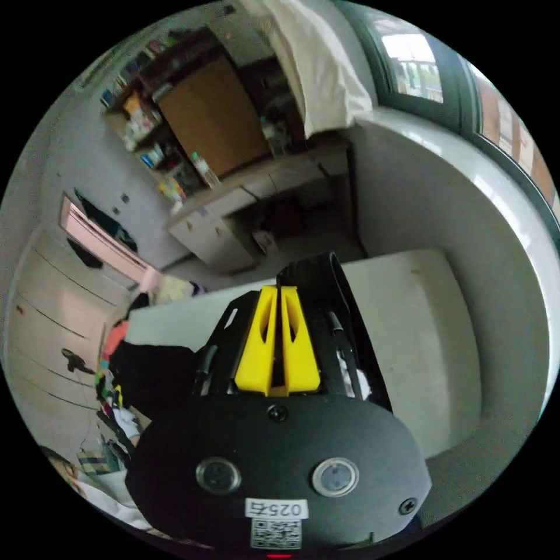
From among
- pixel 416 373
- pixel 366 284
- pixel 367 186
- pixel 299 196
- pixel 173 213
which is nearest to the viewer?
pixel 416 373

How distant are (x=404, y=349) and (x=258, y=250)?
1.605 m

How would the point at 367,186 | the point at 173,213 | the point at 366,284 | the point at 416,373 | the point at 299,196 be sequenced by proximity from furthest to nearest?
the point at 299,196 → the point at 173,213 → the point at 367,186 → the point at 366,284 → the point at 416,373

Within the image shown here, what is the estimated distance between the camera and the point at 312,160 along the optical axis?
739 millimetres

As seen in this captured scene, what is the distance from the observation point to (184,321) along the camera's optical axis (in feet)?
1.472

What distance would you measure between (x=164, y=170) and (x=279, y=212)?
1.186 m

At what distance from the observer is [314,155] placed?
2.345ft

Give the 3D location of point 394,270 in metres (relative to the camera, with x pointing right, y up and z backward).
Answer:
(0.237, 0.032, -0.299)

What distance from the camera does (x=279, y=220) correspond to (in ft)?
5.080

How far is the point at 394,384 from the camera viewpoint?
0.208 m

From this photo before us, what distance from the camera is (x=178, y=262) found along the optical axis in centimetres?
230.3

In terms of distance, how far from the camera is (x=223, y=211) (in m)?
1.016

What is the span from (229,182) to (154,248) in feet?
6.272

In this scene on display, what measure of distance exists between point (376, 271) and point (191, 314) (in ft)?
1.670

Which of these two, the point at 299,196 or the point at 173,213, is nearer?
the point at 173,213

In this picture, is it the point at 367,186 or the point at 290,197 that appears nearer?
the point at 367,186

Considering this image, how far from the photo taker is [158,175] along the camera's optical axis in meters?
0.988

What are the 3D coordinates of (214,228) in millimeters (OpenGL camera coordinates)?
(-512, 433, -1144)

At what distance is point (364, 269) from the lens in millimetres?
326

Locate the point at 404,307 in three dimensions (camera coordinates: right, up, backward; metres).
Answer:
(0.234, -0.041, -0.260)

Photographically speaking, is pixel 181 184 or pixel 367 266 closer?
pixel 367 266

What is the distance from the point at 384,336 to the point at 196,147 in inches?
53.07

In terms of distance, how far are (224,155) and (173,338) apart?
1088 mm
